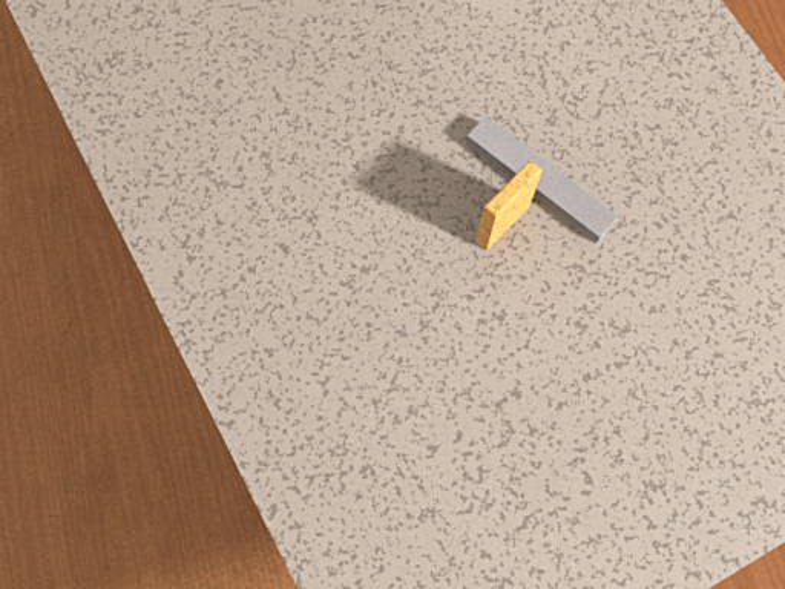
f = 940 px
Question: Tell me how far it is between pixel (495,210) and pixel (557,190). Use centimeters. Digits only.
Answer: 6.4

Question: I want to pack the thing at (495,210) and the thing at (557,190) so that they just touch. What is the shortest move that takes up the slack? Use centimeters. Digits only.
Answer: 0.7

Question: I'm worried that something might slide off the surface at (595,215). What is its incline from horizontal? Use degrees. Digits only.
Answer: 0

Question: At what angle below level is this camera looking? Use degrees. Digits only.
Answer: 72

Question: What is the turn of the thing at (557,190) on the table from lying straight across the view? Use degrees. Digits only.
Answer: 41

